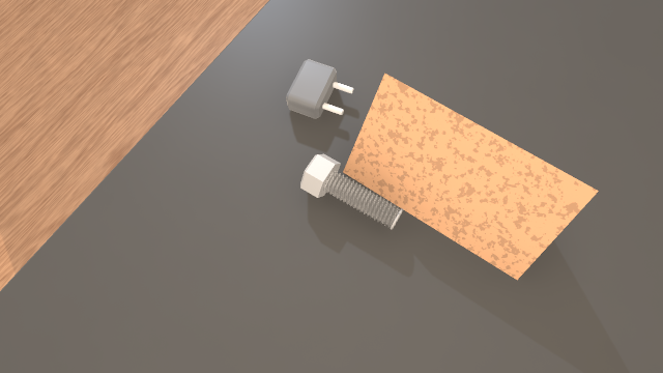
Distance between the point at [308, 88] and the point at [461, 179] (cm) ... 12.2 centimeters
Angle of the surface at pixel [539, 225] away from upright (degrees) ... 33 deg
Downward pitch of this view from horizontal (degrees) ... 69 deg
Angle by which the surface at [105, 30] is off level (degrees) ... 0 deg
